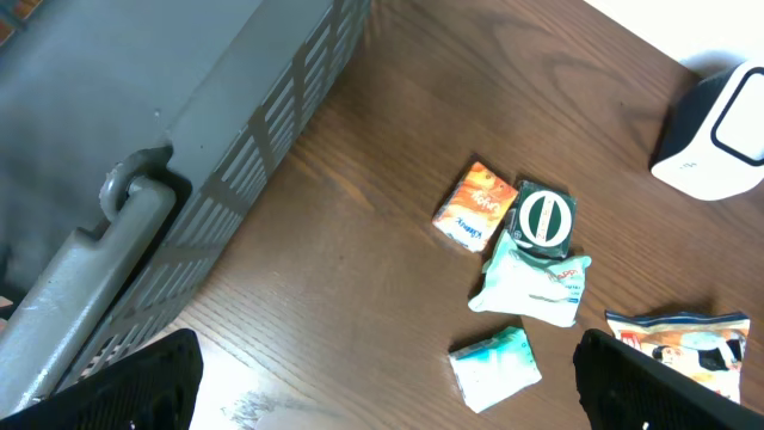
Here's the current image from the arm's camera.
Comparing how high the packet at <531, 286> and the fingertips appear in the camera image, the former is higher.
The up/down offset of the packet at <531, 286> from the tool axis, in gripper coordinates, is 15 centimeters down.
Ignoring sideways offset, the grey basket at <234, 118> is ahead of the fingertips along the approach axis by 4 centimeters.
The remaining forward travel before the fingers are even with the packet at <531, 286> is 23 centimeters.
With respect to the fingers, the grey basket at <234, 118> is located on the left.
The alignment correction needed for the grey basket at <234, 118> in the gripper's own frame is 4 centimeters left and 5 centimeters up.
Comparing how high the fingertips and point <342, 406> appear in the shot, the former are higher.
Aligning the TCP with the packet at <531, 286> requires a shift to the right.
